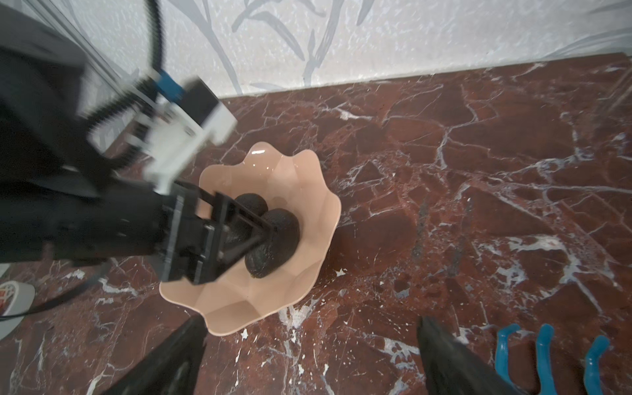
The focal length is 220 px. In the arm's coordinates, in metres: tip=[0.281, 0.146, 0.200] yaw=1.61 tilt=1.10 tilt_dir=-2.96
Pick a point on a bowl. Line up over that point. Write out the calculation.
Bowl: at (273, 284)
Spot straight below the gripper: (353, 351)
Error right in the picture ~ -0.089 m
Error up in the picture ~ 0.068 m
Picture right, in the arm's axes = (cos(yaw), sin(yaw)) = (cos(1.61), sin(1.61)) = (-0.039, 0.999)
Picture up, in the arm's axes = (-sin(yaw), cos(yaw)) = (-0.999, -0.039)
Move = error right * picture right + error up * picture up = -0.089 * (-0.039, 0.999) + 0.068 * (-0.999, -0.039) = (-0.064, -0.092) m
New position = tip + move = (0.281, 0.146) + (-0.064, -0.092) = (0.217, 0.054) m
Length of the move = sqrt((-0.064)**2 + (-0.092)**2) = 0.112 m
Lined up to begin with (within 0.02 m)? 0.112 >= 0.02, so no
